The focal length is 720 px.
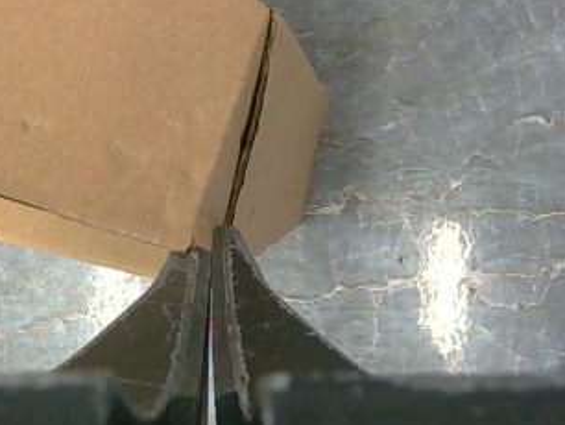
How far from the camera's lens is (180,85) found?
14.2 cm

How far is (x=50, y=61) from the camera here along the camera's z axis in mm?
145

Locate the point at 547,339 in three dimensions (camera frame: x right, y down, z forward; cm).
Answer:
(11.2, 5.3, 32.2)

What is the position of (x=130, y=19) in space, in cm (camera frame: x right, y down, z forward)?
(-3.2, -4.1, 14.8)

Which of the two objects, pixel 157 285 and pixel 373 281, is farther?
pixel 373 281

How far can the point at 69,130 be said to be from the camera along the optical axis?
14.0cm

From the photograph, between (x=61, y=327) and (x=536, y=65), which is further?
(x=61, y=327)

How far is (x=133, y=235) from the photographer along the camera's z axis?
134 millimetres

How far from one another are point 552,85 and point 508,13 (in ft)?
0.12

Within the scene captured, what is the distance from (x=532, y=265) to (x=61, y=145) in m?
0.24

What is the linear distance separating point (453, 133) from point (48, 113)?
219 mm

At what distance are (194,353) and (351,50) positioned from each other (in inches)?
10.20

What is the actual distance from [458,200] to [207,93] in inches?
8.05

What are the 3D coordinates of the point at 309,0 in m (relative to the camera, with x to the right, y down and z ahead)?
(0.012, -0.097, 0.327)

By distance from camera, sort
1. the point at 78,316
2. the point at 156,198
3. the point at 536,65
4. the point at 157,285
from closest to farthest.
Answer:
1. the point at 157,285
2. the point at 156,198
3. the point at 536,65
4. the point at 78,316

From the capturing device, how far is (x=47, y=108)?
14.2 cm

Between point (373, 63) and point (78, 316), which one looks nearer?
point (373, 63)

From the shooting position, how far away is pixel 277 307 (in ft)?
0.33

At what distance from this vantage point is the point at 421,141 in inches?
12.76

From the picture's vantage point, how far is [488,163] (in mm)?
321

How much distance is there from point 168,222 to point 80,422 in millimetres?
102

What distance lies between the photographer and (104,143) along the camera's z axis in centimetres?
13.9

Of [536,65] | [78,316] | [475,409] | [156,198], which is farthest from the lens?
[78,316]
